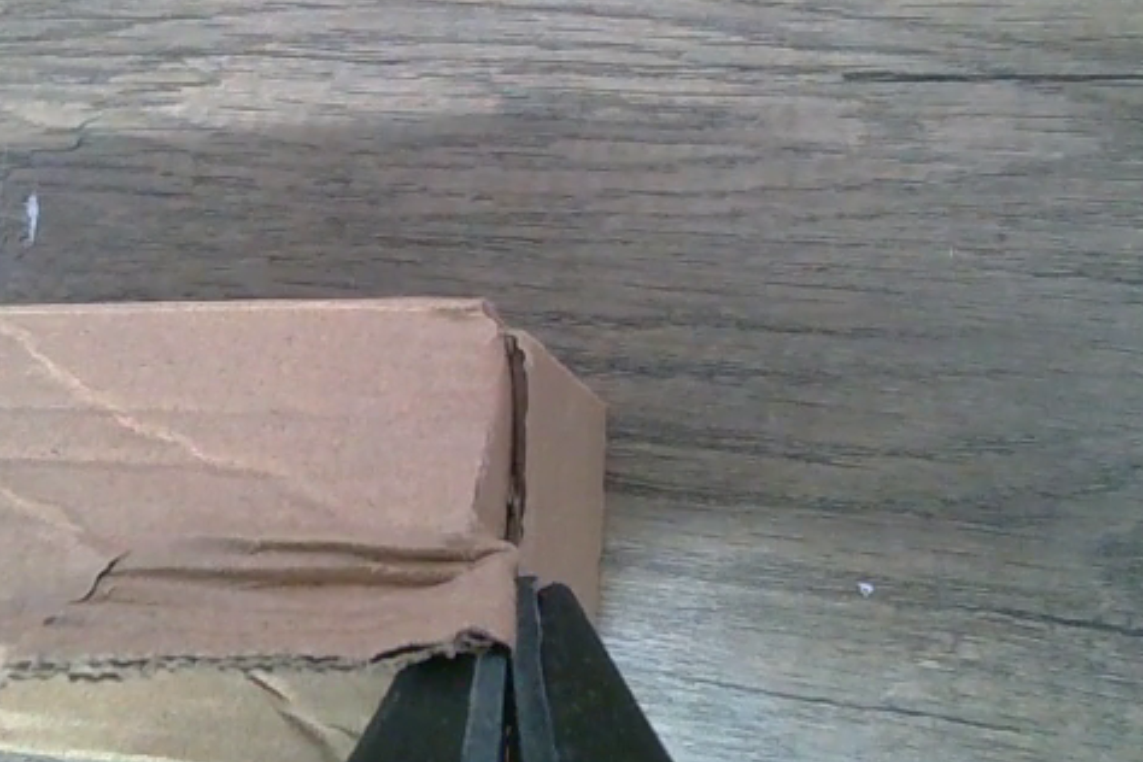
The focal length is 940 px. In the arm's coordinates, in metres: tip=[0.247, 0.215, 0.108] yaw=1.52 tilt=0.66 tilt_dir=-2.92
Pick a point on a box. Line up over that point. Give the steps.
Box: pixel (56, 529)
Where the gripper would land: (505, 641)
Error right in the image ≈ -0.041 m
Error up in the image ≈ 0.011 m
Image right, in the arm's axes = (cos(yaw), sin(yaw)) = (cos(1.52), sin(1.52)) = (0.051, 0.999)
Image up, in the arm's axes = (-sin(yaw), cos(yaw)) = (-0.999, 0.051)
Move = error right · image right + error up · image up = -0.041 · (0.051, 0.999) + 0.011 · (-0.999, 0.051) = (-0.013, -0.040) m
Goal = tip + move = (0.247, 0.215) + (-0.013, -0.040) = (0.234, 0.175) m
Length of the move = √((-0.013)² + (-0.040)²) = 0.042 m
Already lined up (within 0.02 m)? 0.042 ≥ 0.02, so no
